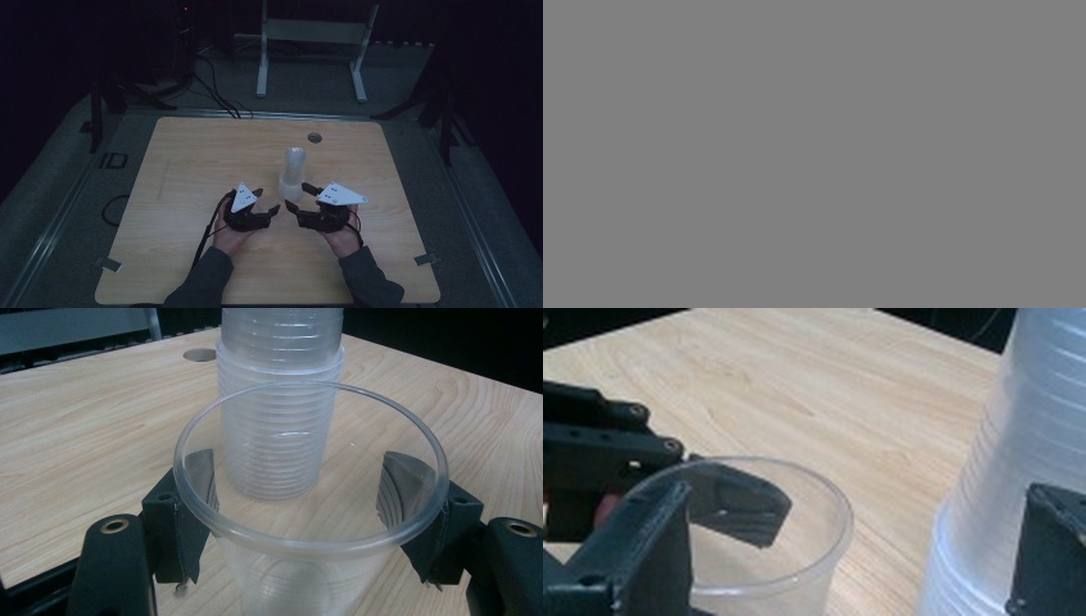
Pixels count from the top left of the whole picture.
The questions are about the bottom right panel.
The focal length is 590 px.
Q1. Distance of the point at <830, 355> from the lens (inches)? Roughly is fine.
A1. roughly 20 in

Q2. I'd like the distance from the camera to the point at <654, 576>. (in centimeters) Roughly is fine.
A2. roughly 8 cm

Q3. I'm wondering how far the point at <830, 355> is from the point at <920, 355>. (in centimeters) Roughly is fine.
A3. roughly 8 cm

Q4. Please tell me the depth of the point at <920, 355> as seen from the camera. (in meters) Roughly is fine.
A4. roughly 0.52 m

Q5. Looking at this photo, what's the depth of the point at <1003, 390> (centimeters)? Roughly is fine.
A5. roughly 15 cm

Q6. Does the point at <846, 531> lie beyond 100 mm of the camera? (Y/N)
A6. Y

